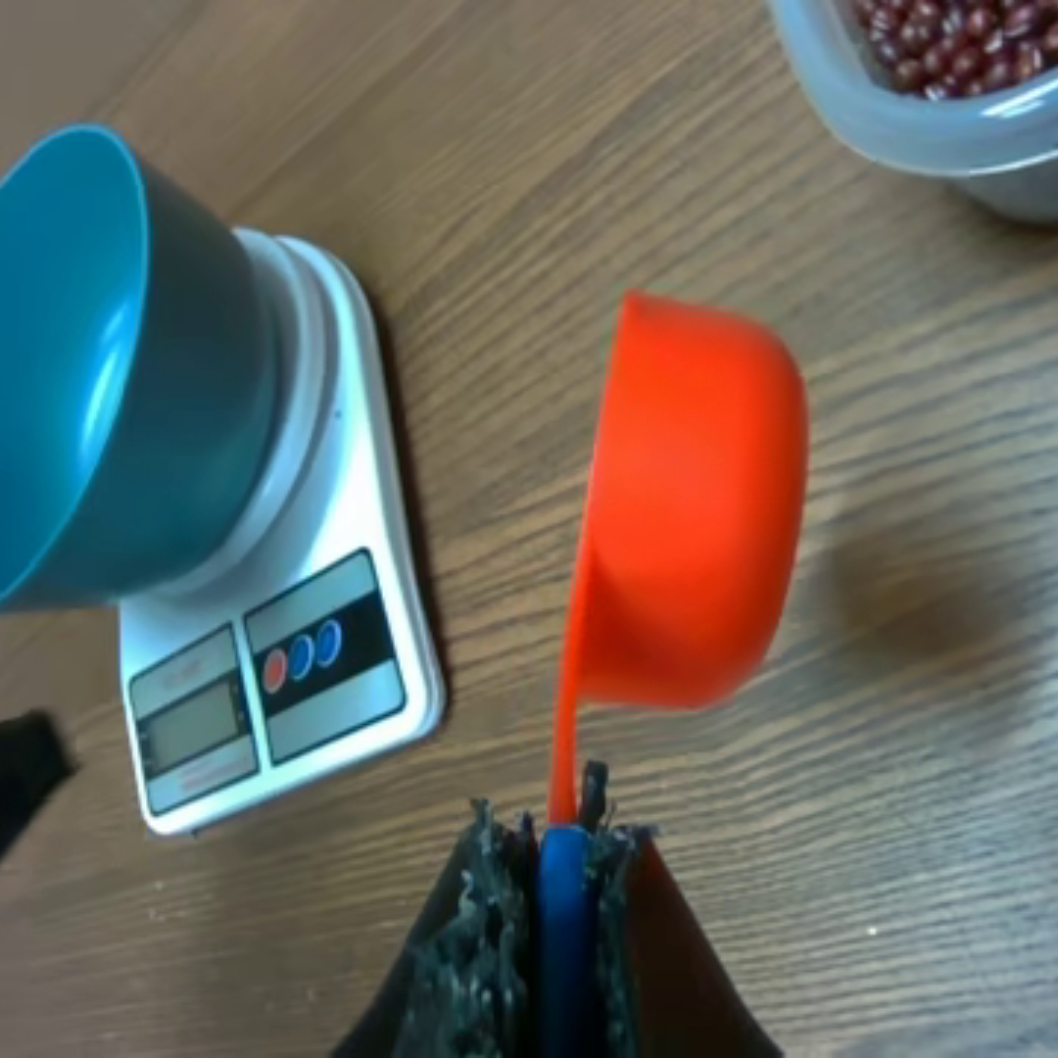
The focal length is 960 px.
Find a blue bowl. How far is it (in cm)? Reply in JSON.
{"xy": [54, 427], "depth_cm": 38.8}
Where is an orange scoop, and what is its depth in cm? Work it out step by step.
Location: (700, 445)
Edges: (580, 554), (786, 587)
Apparent size = √((786 − 580)² + (587 − 554)²) = 209 px
Real size ≈ 2.9 cm
Depth = focal length × real size / apparent size = 960 × 2.9 / 209 = 13.3 cm
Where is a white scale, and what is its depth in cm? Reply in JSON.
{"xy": [283, 680], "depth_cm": 32.8}
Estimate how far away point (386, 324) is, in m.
0.365
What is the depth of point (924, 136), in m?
0.175
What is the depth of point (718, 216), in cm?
28.7
